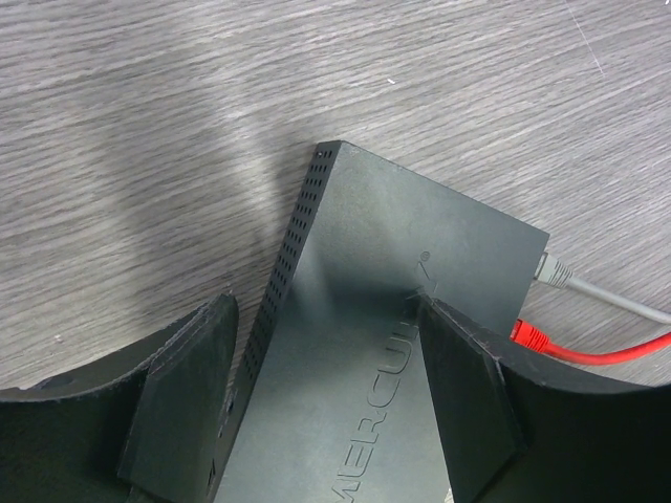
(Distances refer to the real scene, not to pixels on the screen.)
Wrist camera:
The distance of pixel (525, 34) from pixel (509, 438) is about 169 millimeters.
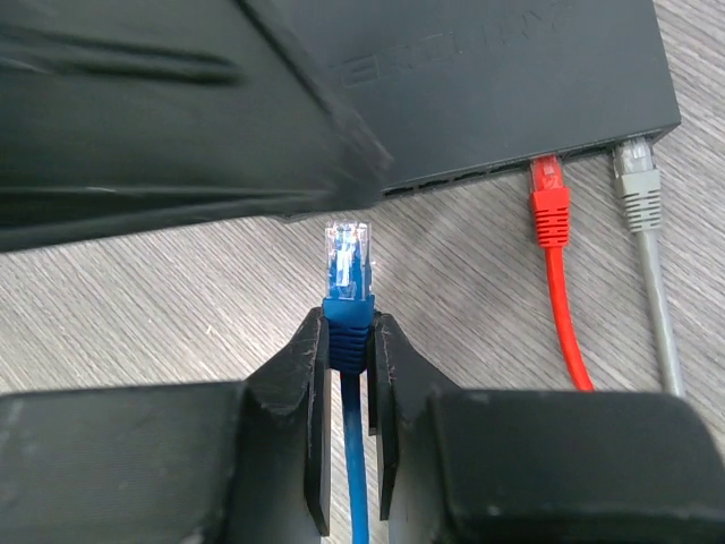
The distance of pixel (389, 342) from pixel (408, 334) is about 81 millimeters.
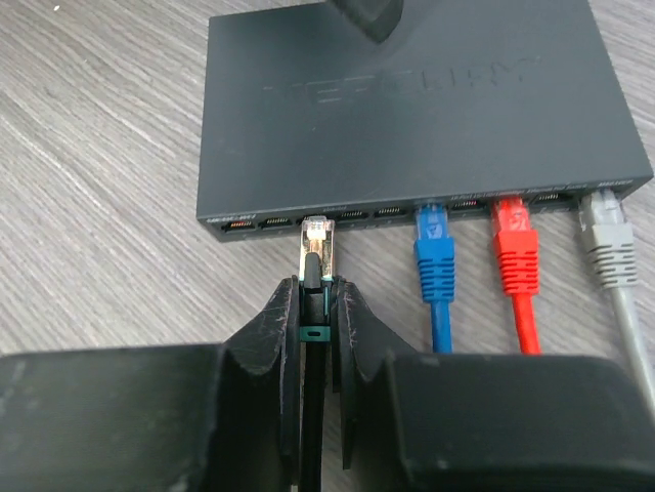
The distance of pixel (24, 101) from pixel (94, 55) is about 43 millimeters.
